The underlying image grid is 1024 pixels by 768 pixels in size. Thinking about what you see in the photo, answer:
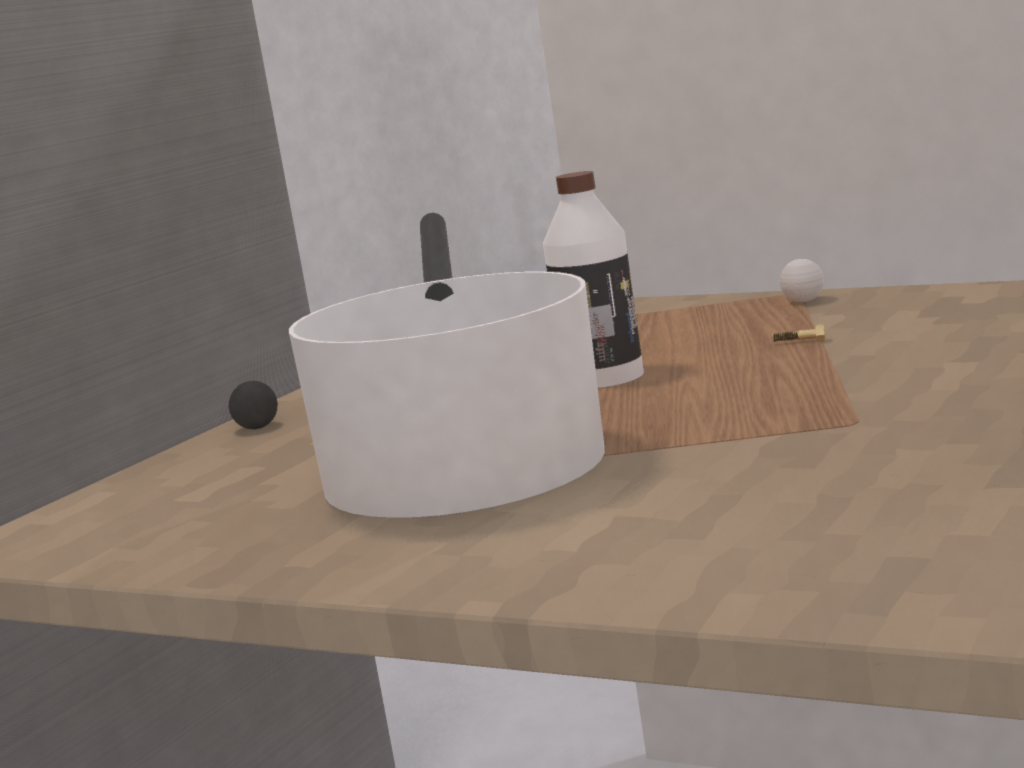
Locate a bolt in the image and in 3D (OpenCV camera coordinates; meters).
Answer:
(802, 334), at (0.236, -0.040, 1.254)

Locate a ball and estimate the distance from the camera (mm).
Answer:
(801,280), 1385 mm

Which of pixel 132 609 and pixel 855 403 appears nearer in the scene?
pixel 132 609

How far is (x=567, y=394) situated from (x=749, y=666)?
11.80 inches

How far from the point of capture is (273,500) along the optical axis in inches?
41.51

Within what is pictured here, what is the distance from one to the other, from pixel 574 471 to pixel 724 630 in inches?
10.89

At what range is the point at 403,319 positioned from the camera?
1.124 m

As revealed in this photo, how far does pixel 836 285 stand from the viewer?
5.572 ft

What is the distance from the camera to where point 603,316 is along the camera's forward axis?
1.203 metres

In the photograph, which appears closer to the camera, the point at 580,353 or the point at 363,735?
the point at 580,353

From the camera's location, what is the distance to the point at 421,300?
1.125 metres

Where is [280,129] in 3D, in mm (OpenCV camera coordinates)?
(-749, -824, 4991)

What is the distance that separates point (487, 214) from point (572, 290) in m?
4.745

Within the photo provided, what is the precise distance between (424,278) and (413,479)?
0.777 feet

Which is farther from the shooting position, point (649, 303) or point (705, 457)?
point (649, 303)

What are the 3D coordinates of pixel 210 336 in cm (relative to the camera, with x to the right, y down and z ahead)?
(-32.1, -5.1, 164.4)

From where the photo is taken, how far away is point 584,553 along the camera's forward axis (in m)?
0.859

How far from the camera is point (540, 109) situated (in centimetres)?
597.9

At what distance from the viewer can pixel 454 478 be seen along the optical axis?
0.956 metres
